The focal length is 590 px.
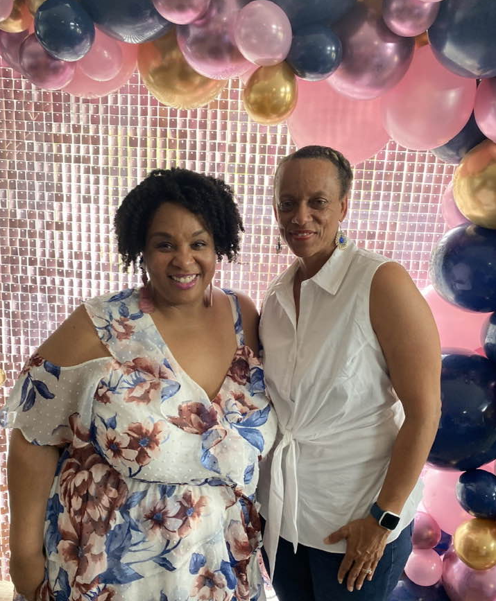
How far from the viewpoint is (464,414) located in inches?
57.2

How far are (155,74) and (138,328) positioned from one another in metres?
0.64

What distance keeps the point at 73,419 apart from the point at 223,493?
0.37m

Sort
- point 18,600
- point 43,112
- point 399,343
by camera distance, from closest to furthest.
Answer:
point 399,343, point 18,600, point 43,112

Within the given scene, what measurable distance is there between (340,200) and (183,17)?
0.50 metres

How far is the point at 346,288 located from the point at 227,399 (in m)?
0.35

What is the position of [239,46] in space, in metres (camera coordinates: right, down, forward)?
(-0.02, -0.54, 1.25)

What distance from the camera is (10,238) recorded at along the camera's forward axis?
2147mm

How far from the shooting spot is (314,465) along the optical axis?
49.9 inches

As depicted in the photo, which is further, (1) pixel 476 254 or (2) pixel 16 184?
(2) pixel 16 184

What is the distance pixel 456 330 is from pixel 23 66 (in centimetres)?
134

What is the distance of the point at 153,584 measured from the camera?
49.5 inches

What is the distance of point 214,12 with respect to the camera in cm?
126

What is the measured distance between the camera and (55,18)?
123 cm

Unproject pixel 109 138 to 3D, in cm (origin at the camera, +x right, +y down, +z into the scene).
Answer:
(-49, -57, 205)

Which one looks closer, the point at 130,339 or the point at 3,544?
the point at 130,339

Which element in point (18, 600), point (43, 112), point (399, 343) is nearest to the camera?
point (399, 343)

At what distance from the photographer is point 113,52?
1433mm

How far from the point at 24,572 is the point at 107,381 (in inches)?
20.0

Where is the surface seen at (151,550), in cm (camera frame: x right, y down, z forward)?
(-20, 53, 123)

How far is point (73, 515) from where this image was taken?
1255 millimetres

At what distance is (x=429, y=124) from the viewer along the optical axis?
139 centimetres
